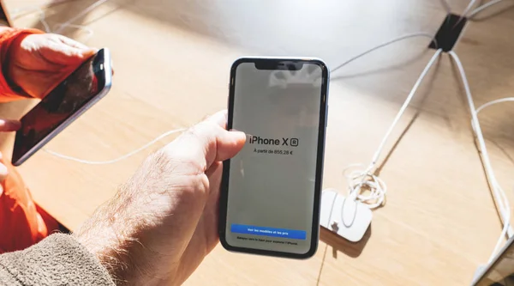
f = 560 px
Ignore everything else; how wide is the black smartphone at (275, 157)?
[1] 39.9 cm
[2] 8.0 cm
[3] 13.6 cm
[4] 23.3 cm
2
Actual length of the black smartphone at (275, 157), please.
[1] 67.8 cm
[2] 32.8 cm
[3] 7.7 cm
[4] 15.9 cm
4
